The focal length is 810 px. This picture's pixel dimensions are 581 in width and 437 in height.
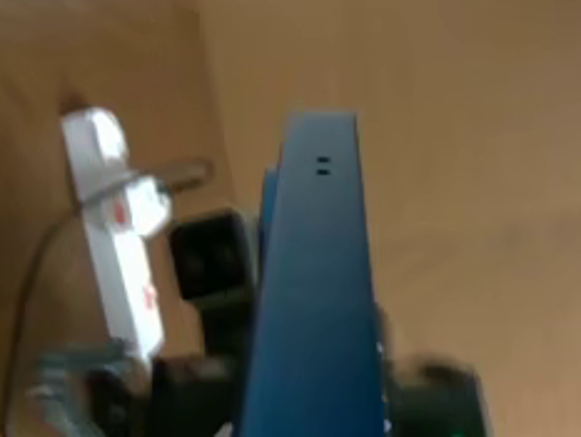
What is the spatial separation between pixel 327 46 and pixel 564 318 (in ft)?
1.465

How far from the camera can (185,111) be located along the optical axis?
956 mm

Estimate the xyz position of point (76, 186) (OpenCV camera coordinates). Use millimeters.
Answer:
(-174, -27, 665)

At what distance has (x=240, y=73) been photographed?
1.061 m

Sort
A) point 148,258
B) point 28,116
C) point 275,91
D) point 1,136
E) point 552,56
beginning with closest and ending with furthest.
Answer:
point 1,136 < point 28,116 < point 148,258 < point 552,56 < point 275,91

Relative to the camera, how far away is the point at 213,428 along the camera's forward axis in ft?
1.206

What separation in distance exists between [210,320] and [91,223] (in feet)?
0.990

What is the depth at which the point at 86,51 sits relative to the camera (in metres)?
0.731

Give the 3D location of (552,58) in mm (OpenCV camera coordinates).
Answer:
(313, -191, 955)

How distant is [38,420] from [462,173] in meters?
0.613

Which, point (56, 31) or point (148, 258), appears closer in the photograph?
point (56, 31)

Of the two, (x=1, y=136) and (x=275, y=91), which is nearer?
(x=1, y=136)

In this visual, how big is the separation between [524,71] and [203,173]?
18.41 inches

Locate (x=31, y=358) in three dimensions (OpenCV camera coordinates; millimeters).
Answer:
(-176, 95, 558)

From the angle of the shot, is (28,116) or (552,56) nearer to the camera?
(28,116)

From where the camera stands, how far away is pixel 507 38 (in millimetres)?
966

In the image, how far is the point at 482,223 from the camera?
0.994 metres

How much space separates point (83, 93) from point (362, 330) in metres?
0.660

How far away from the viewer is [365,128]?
1.022m

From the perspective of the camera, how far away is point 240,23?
105.6 cm

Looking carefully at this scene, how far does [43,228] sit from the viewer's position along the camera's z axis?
0.607m

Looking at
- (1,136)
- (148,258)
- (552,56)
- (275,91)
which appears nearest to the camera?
(1,136)

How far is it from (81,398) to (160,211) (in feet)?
1.121
